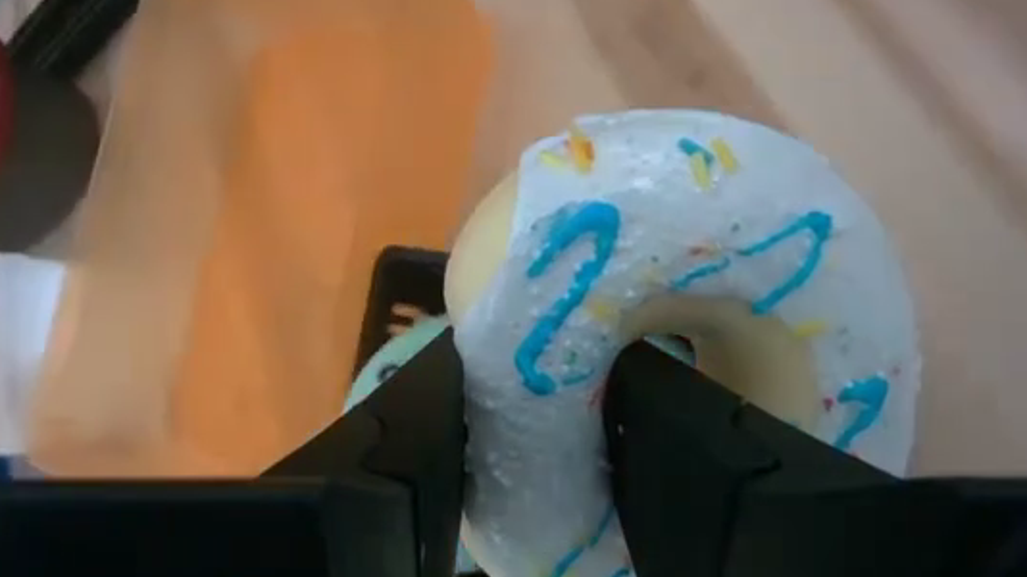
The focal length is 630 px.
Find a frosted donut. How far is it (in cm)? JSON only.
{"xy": [687, 333], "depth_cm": 9.5}
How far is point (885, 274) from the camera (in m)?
0.09
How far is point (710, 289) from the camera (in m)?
0.09
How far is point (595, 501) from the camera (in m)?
0.09
